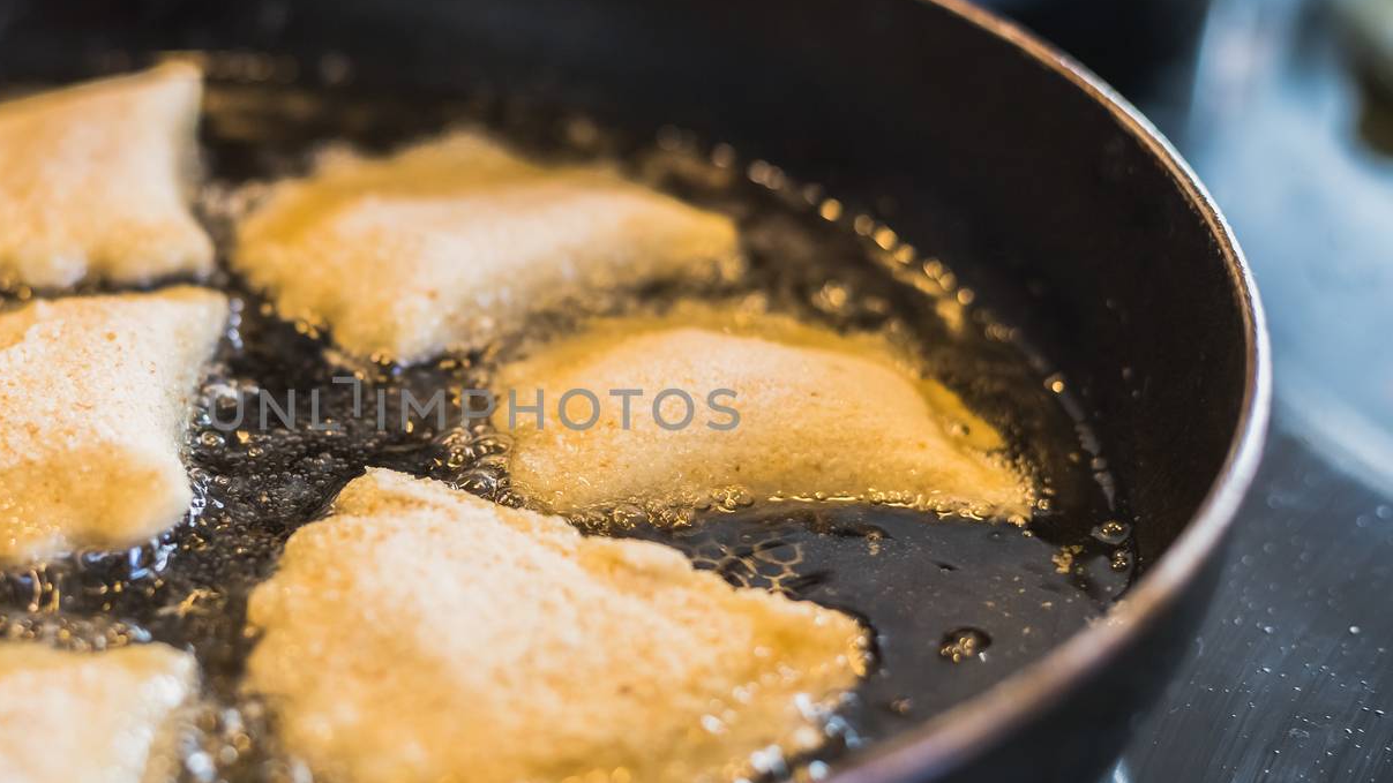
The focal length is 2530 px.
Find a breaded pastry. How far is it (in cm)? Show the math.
Pixel: (531, 662)
Edge pixels: (254, 623), (853, 684)
Span in pixels = √((853 − 254)² + (684 − 623)²) = 602 px
Real span ≈ 8.5 cm
Distance = focal length × real span ÷ span in pixels = 2530 × 8.5 ÷ 602 = 35.7 cm
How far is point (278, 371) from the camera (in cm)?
42.3
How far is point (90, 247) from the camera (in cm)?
44.2
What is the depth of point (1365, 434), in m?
0.434
